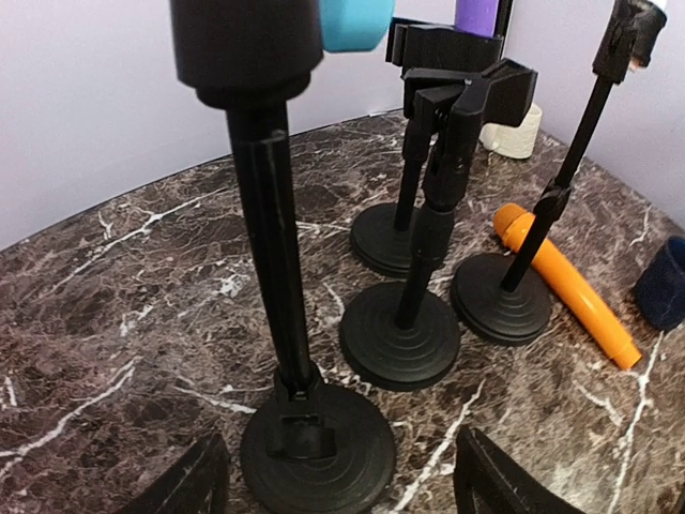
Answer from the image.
point (374, 271) observed depth (centimetres): 37.6
camera proximity point (119, 214) vs point (638, 399): point (638, 399)
deeper of point (649, 236) and point (32, 333): point (649, 236)
